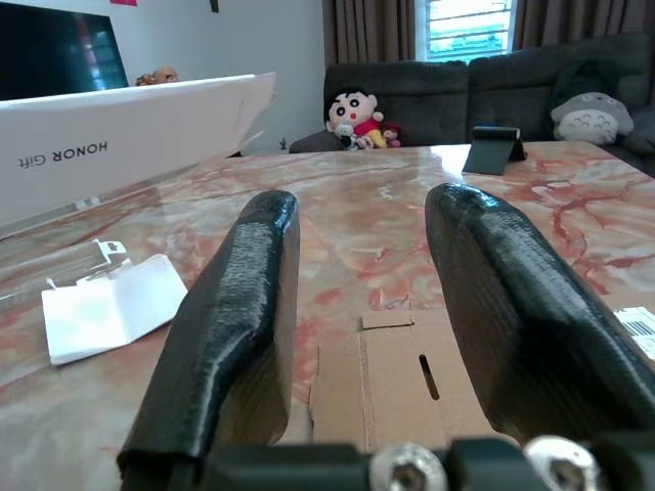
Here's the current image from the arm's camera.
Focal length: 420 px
Query: Please report how much more distance separates the camera from the spot at pixel (35, 203) than from the spot at pixel (433, 209). Measure in cm. Tell me briefly.
Result: The spot at pixel (35, 203) is farther by 7.3cm.
Query: is the spot at pixel (625, 462) nearer to camera compared to the spot at pixel (74, 238)
Result: yes
Query: Next, the distance between the spot at pixel (133, 381) and the spot at pixel (35, 203). Measure in cm. Tell me briefly.
Result: The distance is about 14.3cm.
Query: What's the distance between the spot at pixel (205, 146) and the spot at pixel (433, 209) in cm? Tell me briefly.
Result: ~17.5cm
Query: In this picture, how far from the camera is the spot at pixel (205, 146) in cm? Tell me briefly.
Result: It's about 23.3cm away.
Query: What's the distance to the spot at pixel (133, 381) from the camera position in cm? Tell me briefly.
Result: Somewhere near 26.3cm.
Query: Work out how far the spot at pixel (321, 217) is from the spot at pixel (625, 462). Measure in cm. Tell me briefly.
Result: Best guess: 45.4cm.
Query: distance camera the spot at pixel (321, 217)
Measure in cm. Tell me briefly.
Result: 50.1cm or so.
